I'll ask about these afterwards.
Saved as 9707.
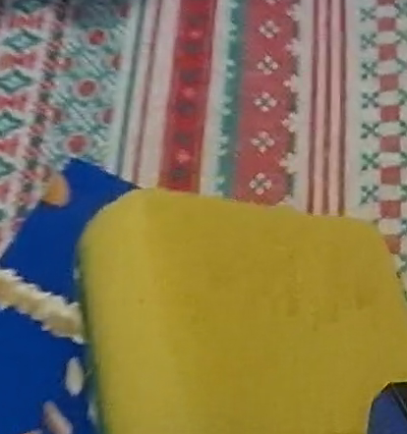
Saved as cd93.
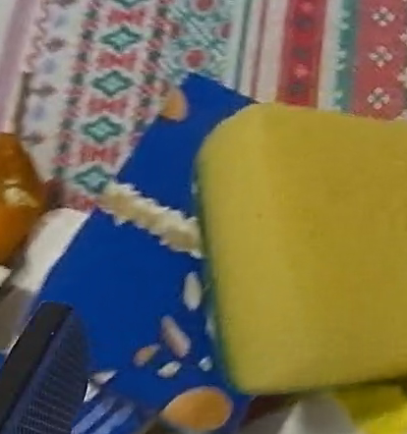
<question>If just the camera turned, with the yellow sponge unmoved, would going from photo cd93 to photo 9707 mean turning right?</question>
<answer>yes</answer>
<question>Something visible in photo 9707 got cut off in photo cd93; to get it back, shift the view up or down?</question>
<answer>up</answer>
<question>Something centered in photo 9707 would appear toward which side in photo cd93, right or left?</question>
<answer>right</answer>
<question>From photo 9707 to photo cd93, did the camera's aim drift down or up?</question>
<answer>down</answer>
